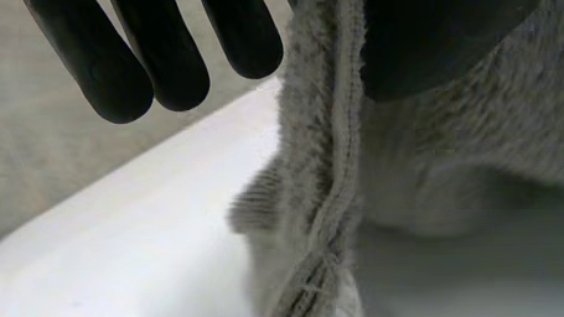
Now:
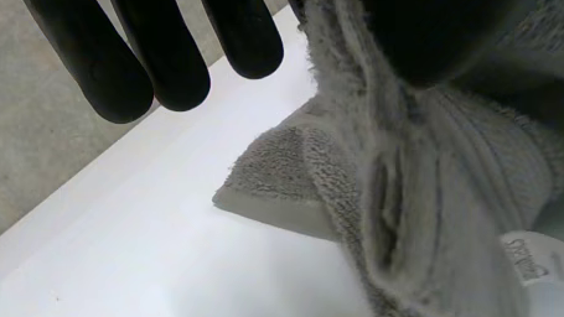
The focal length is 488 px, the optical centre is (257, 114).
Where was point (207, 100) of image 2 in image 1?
[270, 108]
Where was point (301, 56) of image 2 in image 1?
hidden
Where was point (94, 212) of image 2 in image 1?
[130, 212]
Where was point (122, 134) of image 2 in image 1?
[169, 134]
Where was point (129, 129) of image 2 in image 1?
[178, 130]
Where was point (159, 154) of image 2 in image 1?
[210, 158]
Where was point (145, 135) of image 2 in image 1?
[195, 138]
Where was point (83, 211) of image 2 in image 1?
[118, 209]
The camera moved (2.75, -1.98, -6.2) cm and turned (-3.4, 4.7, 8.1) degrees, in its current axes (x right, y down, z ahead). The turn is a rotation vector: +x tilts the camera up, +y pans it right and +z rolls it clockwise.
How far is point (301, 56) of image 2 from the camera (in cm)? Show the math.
In image 1: hidden, so can't triangulate
Estimated depth ≈ 52.8 cm
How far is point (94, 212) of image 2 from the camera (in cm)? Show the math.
In image 1: (130, 212)
Lens distortion: small
With the camera's turn undone = (130, 212) rotated by (3.4, -4.7, -8.1) degrees = (101, 204)
Shift in y = 204 - 212 = -8 px, too small to triangulate
Estimated depth ≈ 50.8 cm
